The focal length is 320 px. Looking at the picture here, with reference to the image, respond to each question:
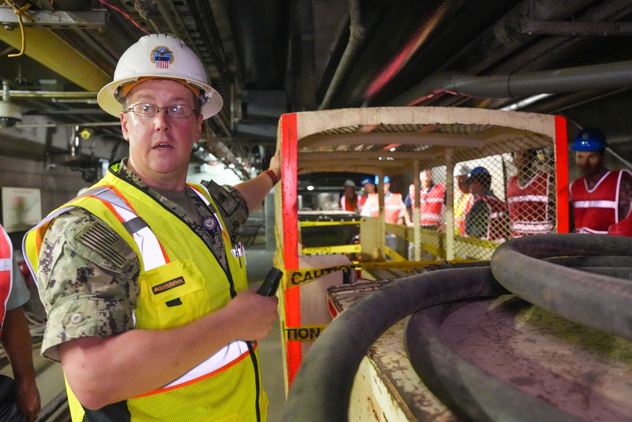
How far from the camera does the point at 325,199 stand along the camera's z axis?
59.9ft

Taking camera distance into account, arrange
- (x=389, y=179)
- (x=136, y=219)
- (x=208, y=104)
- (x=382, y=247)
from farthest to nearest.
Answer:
(x=389, y=179), (x=382, y=247), (x=208, y=104), (x=136, y=219)

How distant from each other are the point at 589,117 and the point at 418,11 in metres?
3.71

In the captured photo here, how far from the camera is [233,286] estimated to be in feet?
4.75

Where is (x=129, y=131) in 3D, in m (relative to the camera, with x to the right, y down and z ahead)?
(-0.85, -0.36, 1.47)

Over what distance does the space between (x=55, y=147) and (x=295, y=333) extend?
8.09m

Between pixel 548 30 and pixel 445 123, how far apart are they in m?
1.69

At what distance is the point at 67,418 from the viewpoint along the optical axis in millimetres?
2980

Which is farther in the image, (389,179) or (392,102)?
(389,179)

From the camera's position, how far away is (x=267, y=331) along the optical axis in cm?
125

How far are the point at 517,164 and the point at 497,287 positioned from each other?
2.39 metres

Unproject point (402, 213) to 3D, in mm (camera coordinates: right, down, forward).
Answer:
(1999, 59, 7508)

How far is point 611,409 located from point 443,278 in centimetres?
51

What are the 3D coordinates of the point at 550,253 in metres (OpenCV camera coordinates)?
(0.90, 0.16, 1.25)

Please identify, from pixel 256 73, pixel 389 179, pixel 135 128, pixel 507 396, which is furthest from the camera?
pixel 389 179

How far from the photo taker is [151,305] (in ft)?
3.78

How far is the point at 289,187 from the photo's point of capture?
201cm

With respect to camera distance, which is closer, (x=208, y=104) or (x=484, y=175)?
(x=208, y=104)

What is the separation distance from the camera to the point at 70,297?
95 centimetres

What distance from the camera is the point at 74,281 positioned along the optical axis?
967 mm

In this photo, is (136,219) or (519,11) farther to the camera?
(519,11)

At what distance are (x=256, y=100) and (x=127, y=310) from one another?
489cm

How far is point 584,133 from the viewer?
3555mm
